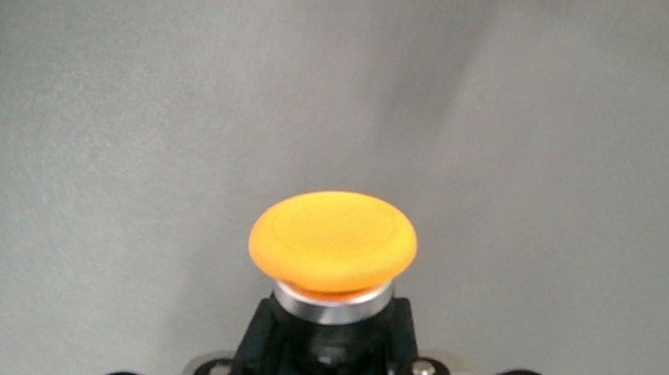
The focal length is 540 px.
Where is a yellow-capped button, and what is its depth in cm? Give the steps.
Pixel: (334, 242)
Edges: (249, 242), (416, 242)
Apparent size = 416 − 249 = 167 px
Actual size ≈ 4.2 cm
Depth = focal length × actual size ÷ apparent size = 540 × 4.2 ÷ 167 = 13.6 cm
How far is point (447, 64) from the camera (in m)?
0.27
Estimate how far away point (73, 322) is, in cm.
28.1
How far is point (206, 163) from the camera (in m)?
0.26
